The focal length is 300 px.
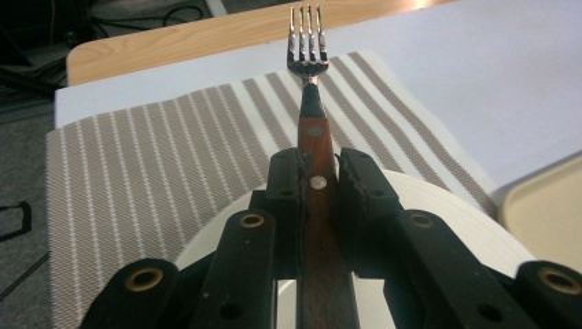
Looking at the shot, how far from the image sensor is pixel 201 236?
159 mm

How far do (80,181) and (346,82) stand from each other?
23.2 centimetres

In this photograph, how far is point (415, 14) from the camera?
0.352m

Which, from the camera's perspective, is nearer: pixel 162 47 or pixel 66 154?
pixel 66 154

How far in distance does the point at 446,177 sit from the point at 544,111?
13.6 cm

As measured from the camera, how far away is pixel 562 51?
1.064 ft

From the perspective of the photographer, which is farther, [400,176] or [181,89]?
[181,89]

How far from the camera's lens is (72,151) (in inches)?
8.82

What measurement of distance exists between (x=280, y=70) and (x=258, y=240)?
0.803ft

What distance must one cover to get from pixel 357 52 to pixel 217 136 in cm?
17.1

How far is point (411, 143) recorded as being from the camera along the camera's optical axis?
244mm

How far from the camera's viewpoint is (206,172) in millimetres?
220

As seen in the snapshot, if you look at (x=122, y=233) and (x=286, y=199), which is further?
(x=122, y=233)

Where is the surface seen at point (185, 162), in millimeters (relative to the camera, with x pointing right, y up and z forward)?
(-79, 2, 224)

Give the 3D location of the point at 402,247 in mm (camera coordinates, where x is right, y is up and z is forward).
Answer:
(24, -18, 65)

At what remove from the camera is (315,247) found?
8.5 centimetres

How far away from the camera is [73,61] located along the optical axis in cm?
31.0
